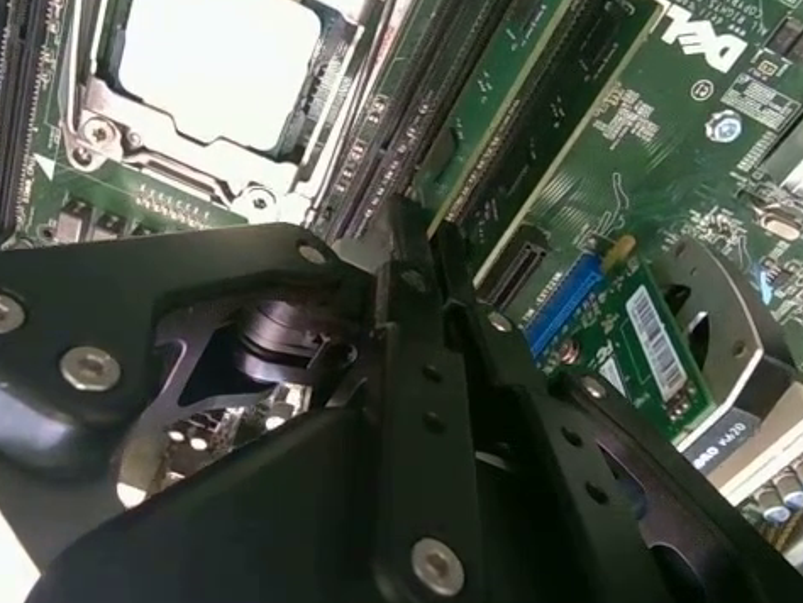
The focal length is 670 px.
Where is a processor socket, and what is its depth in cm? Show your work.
Pixel: (244, 5)
Edges: (79, 29), (389, 55)
Apparent size = sqrt((389 - 79)^2 + (55 - 29)^2) = 311 px
Physical size ≈ 7.8 cm
Distance from the camera = focal length * physical size / apparent size = 670 * 7.8 / 311 = 16.8 cm
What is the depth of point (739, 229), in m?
0.180
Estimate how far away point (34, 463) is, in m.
0.070
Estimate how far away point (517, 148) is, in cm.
16.2
